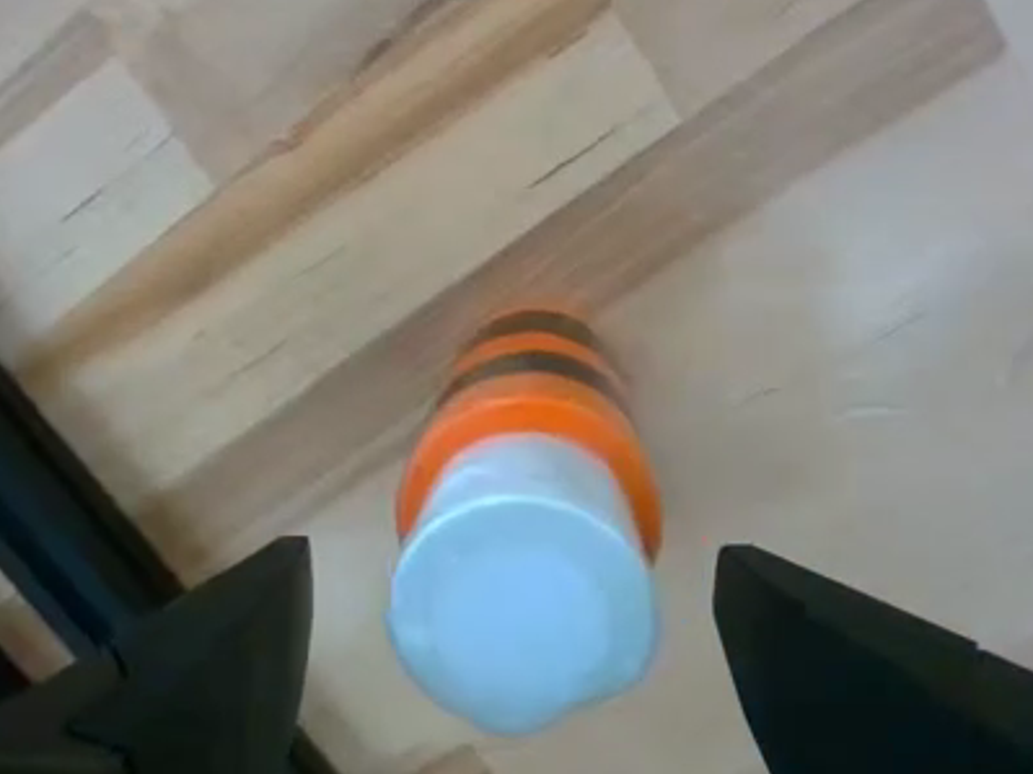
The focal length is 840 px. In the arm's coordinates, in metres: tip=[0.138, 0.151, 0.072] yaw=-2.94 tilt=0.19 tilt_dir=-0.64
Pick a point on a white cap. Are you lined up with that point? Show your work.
White cap: pixel (521, 619)
Going straight down, the gripper lands at: (517, 576)
Error right in the picture ~ 0.001 m
Error up in the picture ~ 0.007 m, ignoring height (the point only appears below the landing spot because of the viewpoint)
Picture right, in the arm's axes = (cos(yaw), sin(yaw)) = (cos(-2.94), sin(-2.94)) = (-0.980, -0.200)
Picture up, in the arm's axes = (-sin(yaw), cos(yaw)) = (0.200, -0.980)
Move = error right * picture right + error up * picture up = 0.001 * (-0.980, -0.200) + 0.007 * (0.200, -0.980) = (0.000, -0.007) m
Goal = tip + move = (0.138, 0.151) + (0.000, -0.007) = (0.138, 0.144) m
Length of the move = sqrt(0.000**2 + (-0.007)**2) = 0.007 m
Lined up (within 0.02 m)? 0.007 < 0.02, so yes
